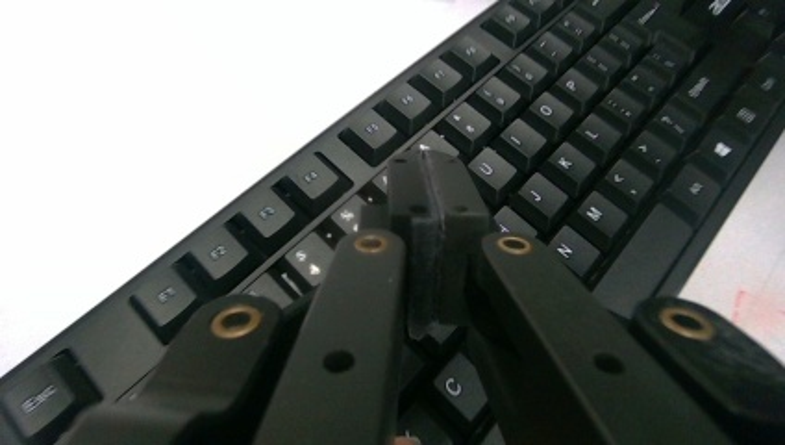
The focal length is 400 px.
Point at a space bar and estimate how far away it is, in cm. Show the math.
Pixel: (628, 284)
Edge pixels: (624, 248), (664, 278)
Size in pixels = sqrt((664 - 624)^2 + (278 - 248)^2) = 50 px
Actual size ≈ 1.6 cm
Distance from the camera = focal length * actual size / size in pixels = 400 * 1.6 / 50 = 12.8 cm
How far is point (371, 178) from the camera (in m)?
0.138
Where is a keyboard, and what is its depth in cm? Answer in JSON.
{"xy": [600, 104], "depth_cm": 15.7}
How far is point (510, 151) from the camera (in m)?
0.145
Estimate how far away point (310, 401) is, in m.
0.048
